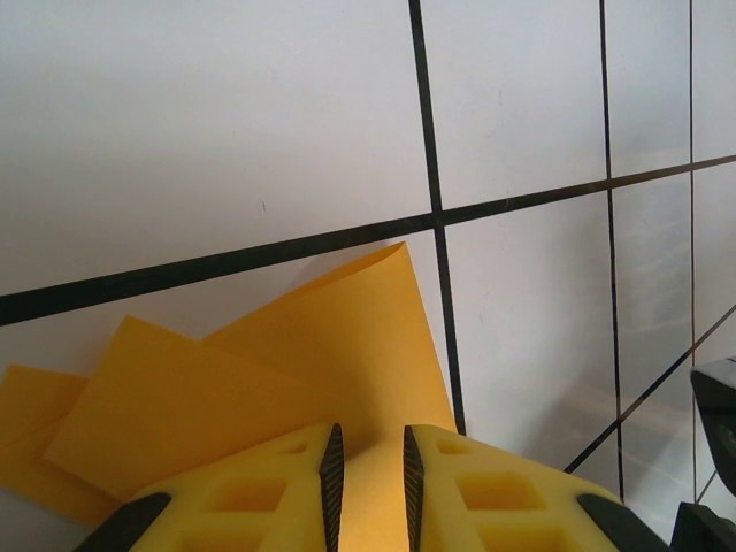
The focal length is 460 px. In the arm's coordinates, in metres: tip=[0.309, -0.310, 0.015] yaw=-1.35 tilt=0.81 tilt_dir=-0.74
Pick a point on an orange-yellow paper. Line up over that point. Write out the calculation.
Orange-yellow paper: at (37, 397)
Going straight down, the gripper lands at: (354, 436)
Offset right in the image ≈ -0.055 m
Offset up in the image ≈ 0.019 m
Image right, in the arm's axes = (cos(yaw), sin(yaw)) = (cos(-1.35), sin(-1.35)) = (0.219, -0.976)
Image up, in the arm's axes = (-sin(yaw), cos(yaw)) = (0.976, 0.219)
Move = offset right × image right + offset up × image up = -0.055 × (0.219, -0.976) + 0.019 × (0.976, 0.219) = (0.006, 0.058) m
Goal = tip + move = (0.309, -0.310) + (0.006, 0.058) = (0.315, -0.252) m
Distance to move = √(0.006² + 0.058²) = 0.058 m
Lined up before the move (within 0.02 m)? 0.058 ≥ 0.02, so no
